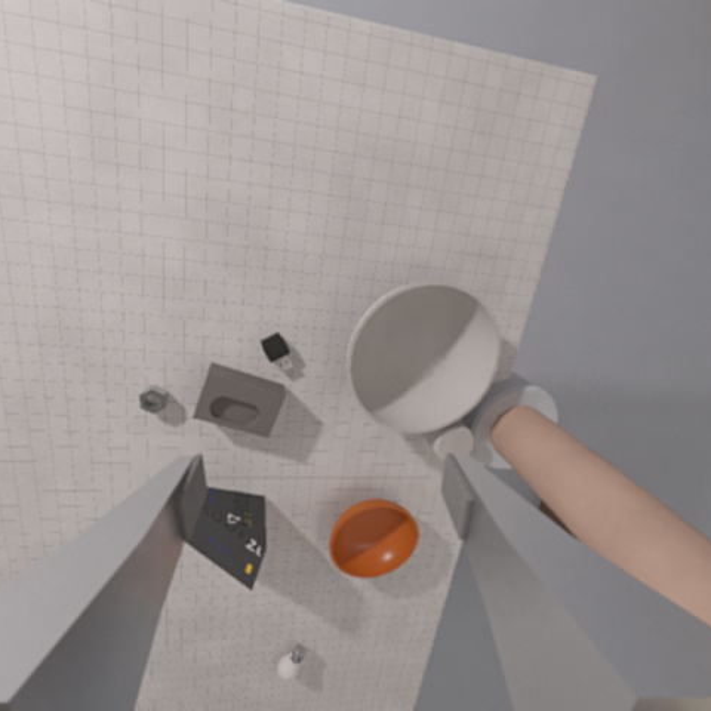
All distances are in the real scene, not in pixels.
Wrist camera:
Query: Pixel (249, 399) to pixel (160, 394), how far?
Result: 0.071 meters
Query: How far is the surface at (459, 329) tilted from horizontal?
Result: 39°
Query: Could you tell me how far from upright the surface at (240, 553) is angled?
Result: 55°
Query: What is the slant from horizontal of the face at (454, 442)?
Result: 0°
